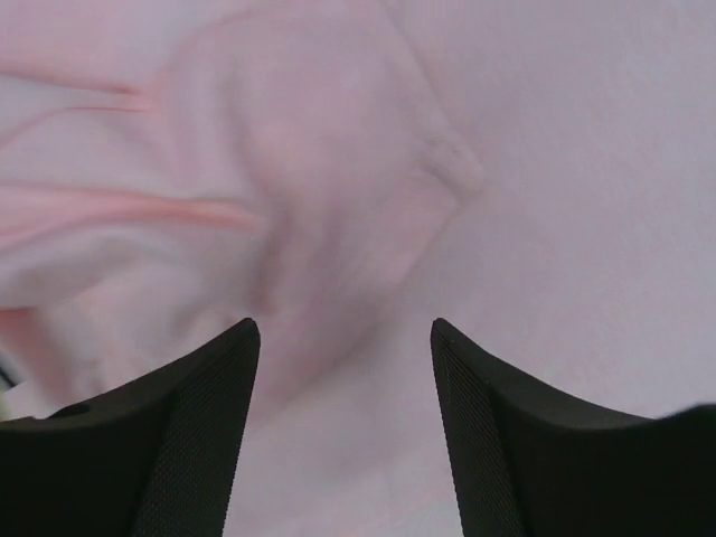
Q: depth of the point at column 394, row 251
In mm, please. Number only.
A: 184
Q: depth of the point at column 243, row 224
In mm, please. Number only.
A: 176
Q: depth of the point at column 445, row 130
In mm, please. Number only.
A: 171
Q: depth of the point at column 262, row 388
In mm, please. Number only.
A: 199
Q: depth of the point at column 78, row 253
In mm, please. Number only.
A: 164
Q: depth of the point at column 643, row 342
In mm, please. Number only.
A: 203
Q: Give the depth of the point at column 48, row 407 relative to the camera. In mm, please. Number only.
A: 188
